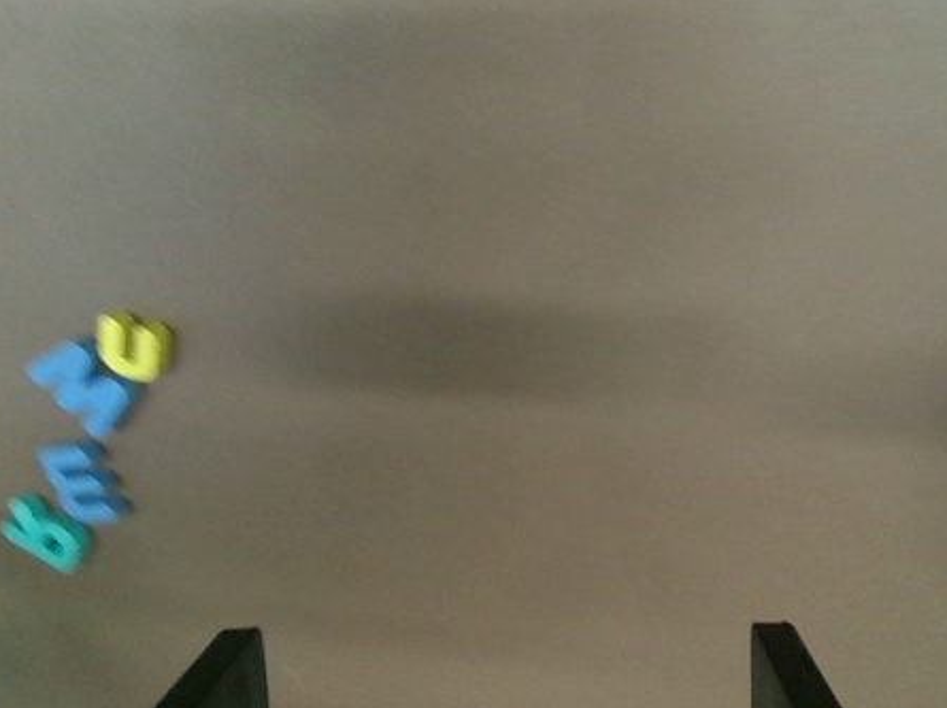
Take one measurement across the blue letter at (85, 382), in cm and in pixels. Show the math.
True size ~ 3.8 cm
Opposite edges: (51, 350), (122, 417)
Apparent size = sqrt((122 - 51)**2 + (417 - 350)**2) = 98 px
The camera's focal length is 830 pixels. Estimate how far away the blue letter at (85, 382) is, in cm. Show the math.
Distance from the camera = focal length * true size / apparent size = 830 * 3.8 / 98 = 32.2 cm
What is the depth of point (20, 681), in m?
0.422
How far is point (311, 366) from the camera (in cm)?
31.7
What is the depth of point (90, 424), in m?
0.336
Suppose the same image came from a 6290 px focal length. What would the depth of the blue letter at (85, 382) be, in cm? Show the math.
Distance from the camera = focal length * true size / apparent size = 6290 * 3.8 / 98 = 243.9 cm
